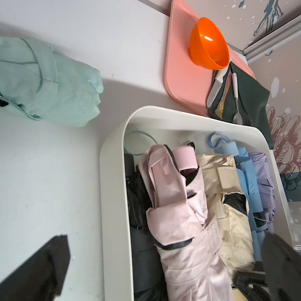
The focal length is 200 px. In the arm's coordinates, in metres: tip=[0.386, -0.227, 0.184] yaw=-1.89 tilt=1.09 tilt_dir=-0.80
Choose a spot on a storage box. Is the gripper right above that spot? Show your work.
Storage box: at (115, 217)
Where the gripper would land: (58, 235)
Error right in the image ≈ 0.036 m
Error up in the image ≈ 0.015 m
Image right, in the arm's axes = (cos(yaw), sin(yaw)) = (cos(-1.89), sin(-1.89)) = (-0.314, -0.949)
Image up, in the arm's axes = (-sin(yaw), cos(yaw)) = (0.949, -0.314)
Move = error right × image right + error up × image up = 0.036 × (-0.314, -0.949) + 0.015 × (0.949, -0.314) = (0.003, -0.039) m
Target = tip + move = (0.386, -0.227) + (0.003, -0.039) = (0.389, -0.266) m
Length of the move = √(0.003² + (-0.039)²) = 0.039 m
Lined up (within 0.02 m)? 0.039 ≥ 0.02, so no
